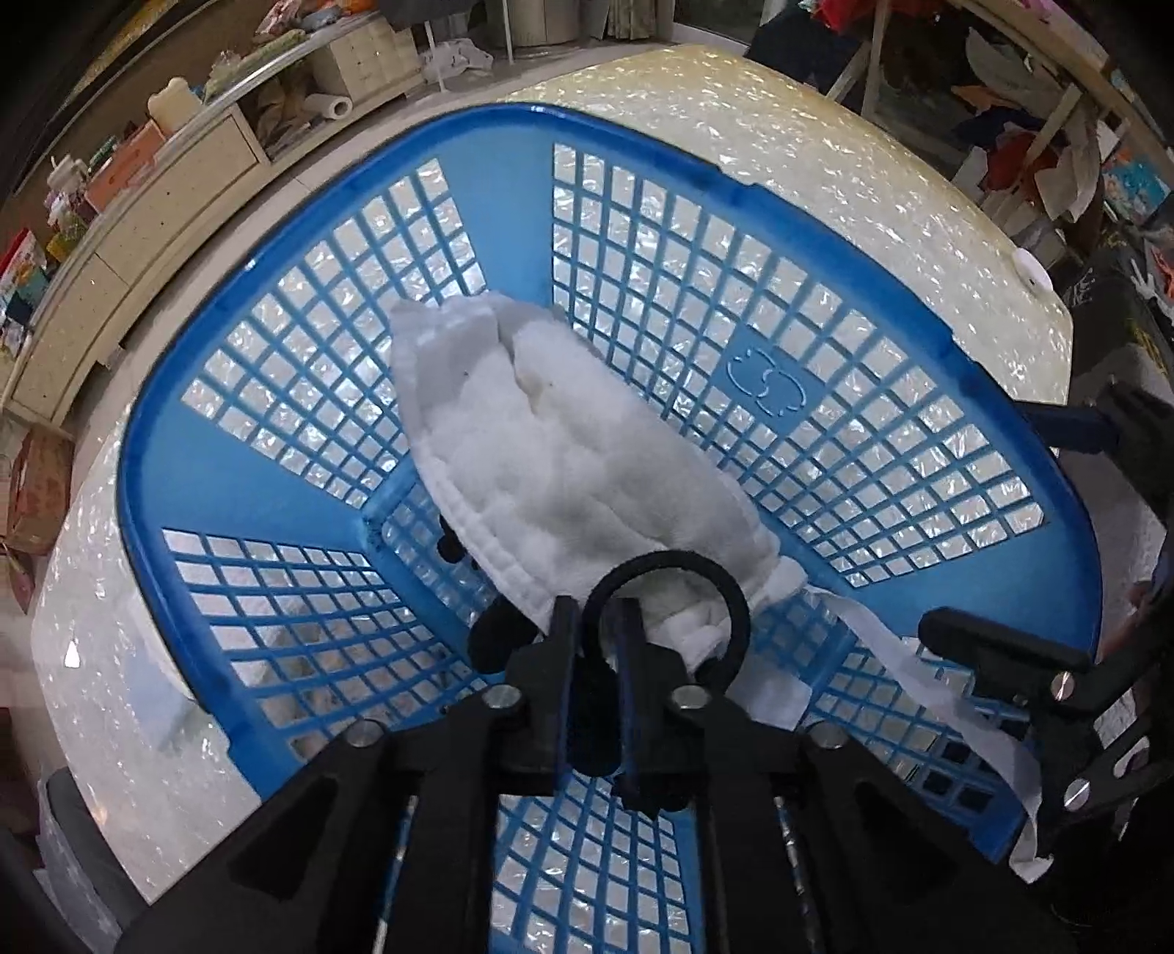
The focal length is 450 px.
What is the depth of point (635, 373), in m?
0.194
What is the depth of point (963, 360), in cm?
8.7
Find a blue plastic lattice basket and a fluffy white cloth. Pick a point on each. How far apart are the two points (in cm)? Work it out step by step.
Blue plastic lattice basket: at (279, 514), depth: about 13.6 cm
Fluffy white cloth: at (548, 465), depth: about 13.3 cm
Gap in the image plane: about 10.3 cm
Depth gap = 13.6 - 13.3 = 0.3 cm
Straight-line distance = sqrt(gap in the image plane^2 + depth gap^2) = sqrt(10.3^2 + 0.3^2) = 10.3 cm
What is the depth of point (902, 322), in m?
0.092
